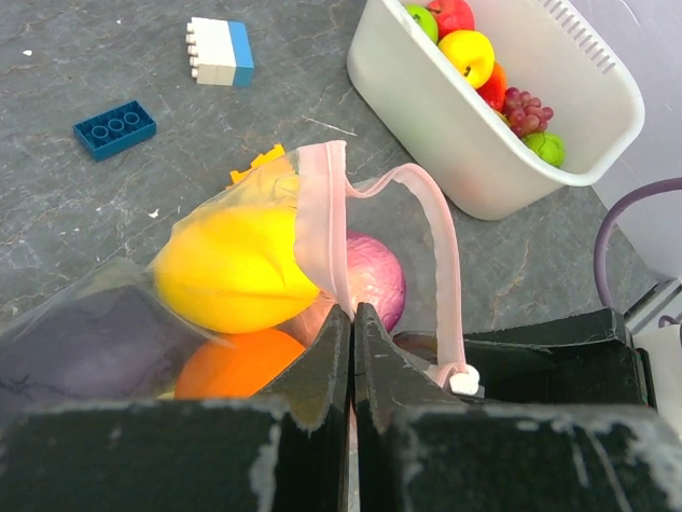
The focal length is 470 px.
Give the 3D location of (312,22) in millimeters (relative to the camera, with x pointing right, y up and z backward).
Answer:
(-36, 310, -617)

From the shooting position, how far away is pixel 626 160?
68.6 centimetres

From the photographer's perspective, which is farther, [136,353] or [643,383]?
[136,353]

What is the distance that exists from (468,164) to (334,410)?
468 mm

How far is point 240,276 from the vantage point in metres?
0.222

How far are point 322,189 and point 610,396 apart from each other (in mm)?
186

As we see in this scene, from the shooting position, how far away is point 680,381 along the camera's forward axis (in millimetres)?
217

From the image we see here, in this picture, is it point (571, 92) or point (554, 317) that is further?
point (571, 92)

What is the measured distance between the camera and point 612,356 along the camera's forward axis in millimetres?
236

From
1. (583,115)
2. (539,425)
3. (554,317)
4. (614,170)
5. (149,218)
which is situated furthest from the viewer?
(614,170)

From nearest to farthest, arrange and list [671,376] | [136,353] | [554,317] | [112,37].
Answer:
[671,376] < [136,353] < [112,37] < [554,317]

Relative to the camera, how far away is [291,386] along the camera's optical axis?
8.5cm

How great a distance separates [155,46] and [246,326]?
16.10 inches

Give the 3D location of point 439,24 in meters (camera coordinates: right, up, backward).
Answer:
(0.133, 0.312, -0.619)

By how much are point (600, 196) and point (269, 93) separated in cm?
54.3

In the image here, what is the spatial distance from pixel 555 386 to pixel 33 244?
0.410 m

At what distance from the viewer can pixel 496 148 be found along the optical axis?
456mm

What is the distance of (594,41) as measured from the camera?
58.3cm

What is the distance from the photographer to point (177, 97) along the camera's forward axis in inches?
19.65

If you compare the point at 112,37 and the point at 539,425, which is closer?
the point at 539,425

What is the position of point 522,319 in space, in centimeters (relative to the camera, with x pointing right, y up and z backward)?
(21.9, -7.7, -55.4)

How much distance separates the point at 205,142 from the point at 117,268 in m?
0.164

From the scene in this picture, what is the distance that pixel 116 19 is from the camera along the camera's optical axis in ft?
1.672
